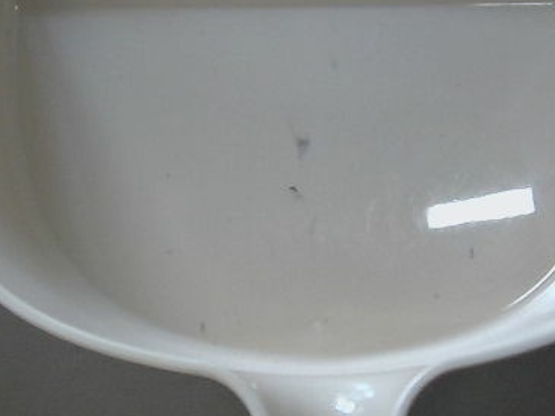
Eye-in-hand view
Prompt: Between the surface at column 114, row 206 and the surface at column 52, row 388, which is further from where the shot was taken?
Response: surface at column 52, row 388

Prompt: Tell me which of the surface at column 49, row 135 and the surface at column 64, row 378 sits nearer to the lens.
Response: surface at column 49, row 135

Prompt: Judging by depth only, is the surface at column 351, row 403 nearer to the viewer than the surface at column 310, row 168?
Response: yes

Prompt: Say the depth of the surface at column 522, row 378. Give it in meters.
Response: 0.309

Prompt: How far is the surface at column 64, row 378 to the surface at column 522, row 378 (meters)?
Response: 0.207

